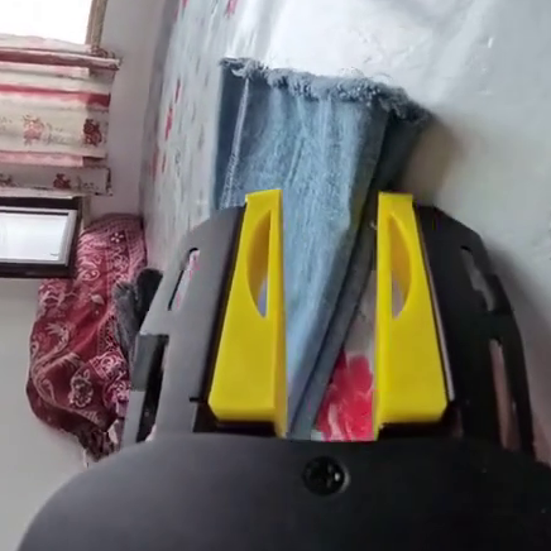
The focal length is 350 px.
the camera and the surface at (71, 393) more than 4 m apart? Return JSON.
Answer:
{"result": false}
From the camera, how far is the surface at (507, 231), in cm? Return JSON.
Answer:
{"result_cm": 13.8}
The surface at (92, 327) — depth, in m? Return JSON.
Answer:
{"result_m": 1.878}
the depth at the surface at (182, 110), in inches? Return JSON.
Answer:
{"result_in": 40.5}
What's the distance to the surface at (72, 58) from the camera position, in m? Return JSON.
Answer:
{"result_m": 1.616}
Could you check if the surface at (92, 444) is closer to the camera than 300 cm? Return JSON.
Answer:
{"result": true}
